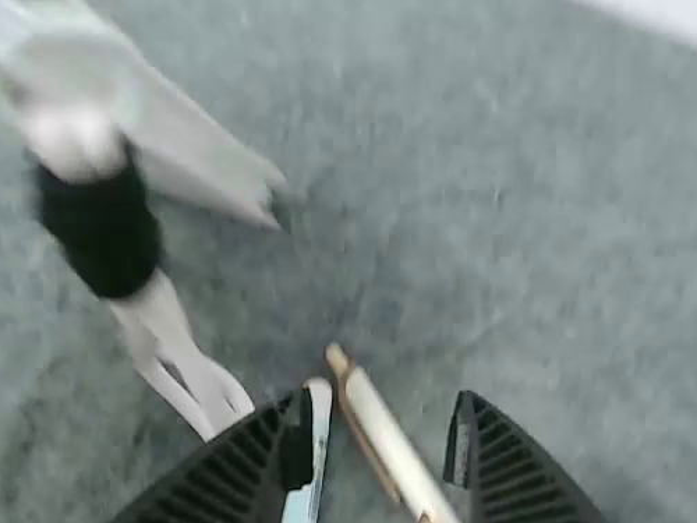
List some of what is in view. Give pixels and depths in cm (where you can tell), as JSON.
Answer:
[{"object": "blue-and-white pen", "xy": [299, 502]}, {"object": "beige pen", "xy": [392, 460], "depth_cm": 21.2}]

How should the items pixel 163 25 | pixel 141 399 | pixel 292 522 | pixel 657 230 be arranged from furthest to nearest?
1. pixel 163 25
2. pixel 657 230
3. pixel 141 399
4. pixel 292 522

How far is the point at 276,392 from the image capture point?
23.7 cm

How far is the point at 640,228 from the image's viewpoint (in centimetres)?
29.5

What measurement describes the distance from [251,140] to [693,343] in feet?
0.740

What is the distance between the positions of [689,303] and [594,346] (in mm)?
52

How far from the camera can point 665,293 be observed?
0.893 feet

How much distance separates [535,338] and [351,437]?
0.291ft

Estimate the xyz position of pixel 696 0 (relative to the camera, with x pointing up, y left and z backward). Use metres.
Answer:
(0.157, -0.210, -0.378)

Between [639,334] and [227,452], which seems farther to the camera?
[639,334]

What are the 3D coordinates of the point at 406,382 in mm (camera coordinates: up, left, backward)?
(-47, -22, -239)

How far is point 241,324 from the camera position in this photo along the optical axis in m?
0.257

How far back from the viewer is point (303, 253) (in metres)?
0.281

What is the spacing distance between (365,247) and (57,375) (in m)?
0.135

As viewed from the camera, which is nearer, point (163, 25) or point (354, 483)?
point (354, 483)

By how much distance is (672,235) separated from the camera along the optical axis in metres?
0.293

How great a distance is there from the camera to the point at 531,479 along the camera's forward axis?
0.098 m

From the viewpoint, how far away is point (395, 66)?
0.365 metres
